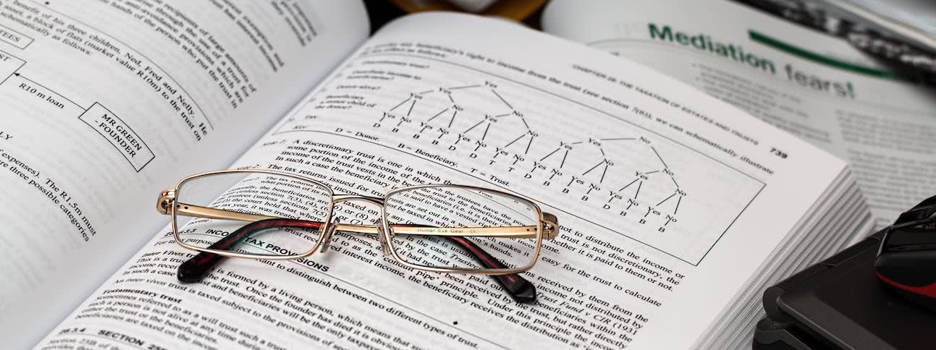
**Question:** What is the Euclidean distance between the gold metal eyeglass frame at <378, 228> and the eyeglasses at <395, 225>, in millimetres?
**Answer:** 6 mm

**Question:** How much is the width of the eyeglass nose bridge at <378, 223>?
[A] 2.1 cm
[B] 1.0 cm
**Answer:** A

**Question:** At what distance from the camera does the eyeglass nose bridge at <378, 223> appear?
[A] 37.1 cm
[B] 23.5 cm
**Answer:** A

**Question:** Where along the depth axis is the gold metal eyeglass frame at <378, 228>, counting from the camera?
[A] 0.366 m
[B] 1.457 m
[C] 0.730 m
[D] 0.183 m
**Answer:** A

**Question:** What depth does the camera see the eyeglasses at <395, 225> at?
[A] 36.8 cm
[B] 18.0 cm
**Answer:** A

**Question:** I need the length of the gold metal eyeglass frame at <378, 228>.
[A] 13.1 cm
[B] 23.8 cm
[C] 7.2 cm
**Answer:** A

